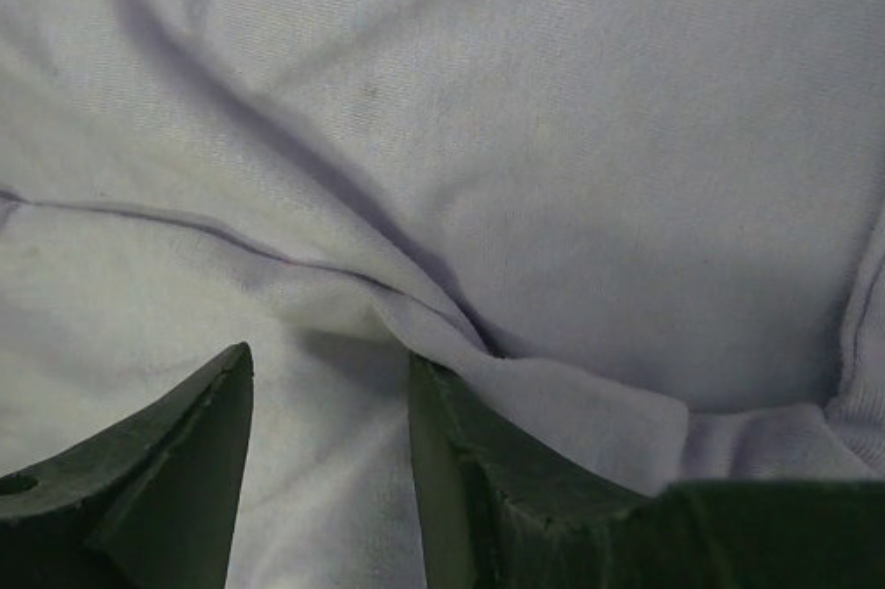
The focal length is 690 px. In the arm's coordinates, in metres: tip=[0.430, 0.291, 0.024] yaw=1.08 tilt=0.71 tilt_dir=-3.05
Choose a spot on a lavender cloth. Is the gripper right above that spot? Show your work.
Lavender cloth: pixel (543, 124)
Spot straight below the gripper: (344, 350)
Error right in the picture ≈ 0.041 m
Error up in the picture ≈ 0.051 m
Picture right, in the arm's axes = (cos(yaw), sin(yaw)) = (cos(1.08), sin(1.08)) = (0.471, 0.882)
Picture up, in the arm's axes = (-sin(yaw), cos(yaw)) = (-0.882, 0.471)
Move = error right × picture right + error up × picture up = 0.041 × (0.471, 0.882) + 0.051 × (-0.882, 0.471) = (-0.026, 0.060) m
New position = tip + move = (0.430, 0.291) + (-0.026, 0.060) = (0.404, 0.351) m
Distance to move = √((-0.026)² + 0.060²) = 0.065 m
Lined up (within 0.02 m)? 0.065 ≥ 0.02, so no
